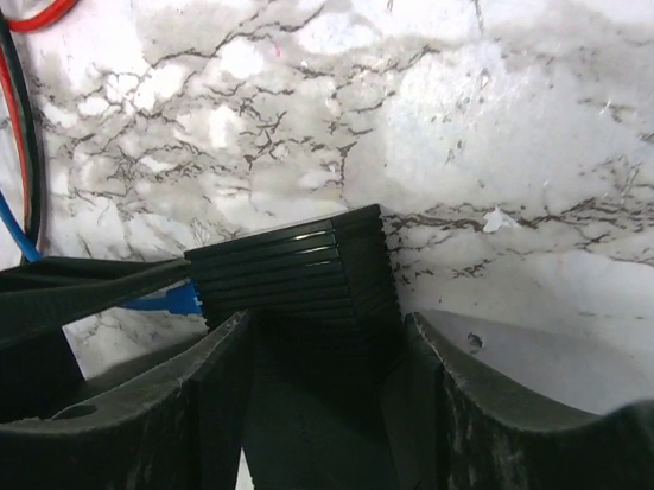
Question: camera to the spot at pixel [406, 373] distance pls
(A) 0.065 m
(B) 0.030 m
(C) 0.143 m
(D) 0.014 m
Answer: (C)

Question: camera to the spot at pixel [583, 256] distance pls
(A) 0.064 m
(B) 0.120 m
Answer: (B)

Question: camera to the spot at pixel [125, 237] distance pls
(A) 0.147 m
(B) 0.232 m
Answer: (B)

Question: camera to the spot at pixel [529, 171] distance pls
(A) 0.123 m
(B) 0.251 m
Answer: (A)

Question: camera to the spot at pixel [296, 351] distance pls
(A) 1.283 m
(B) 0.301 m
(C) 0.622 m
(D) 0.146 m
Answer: (D)

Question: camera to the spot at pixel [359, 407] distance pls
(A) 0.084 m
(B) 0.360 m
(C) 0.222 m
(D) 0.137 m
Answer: (D)

